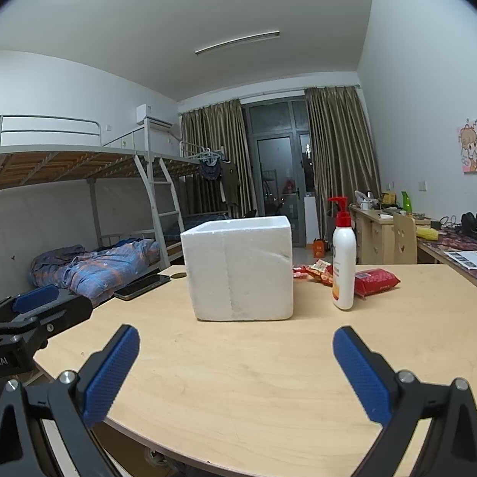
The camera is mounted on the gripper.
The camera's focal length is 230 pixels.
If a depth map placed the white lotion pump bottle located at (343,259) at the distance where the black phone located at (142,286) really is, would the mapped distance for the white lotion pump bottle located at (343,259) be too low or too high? Too high
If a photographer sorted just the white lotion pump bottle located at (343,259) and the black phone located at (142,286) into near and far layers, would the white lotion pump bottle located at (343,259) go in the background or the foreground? The foreground
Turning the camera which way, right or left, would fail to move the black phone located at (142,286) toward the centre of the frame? Right
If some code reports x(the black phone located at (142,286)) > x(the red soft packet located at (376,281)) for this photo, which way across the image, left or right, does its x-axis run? Left
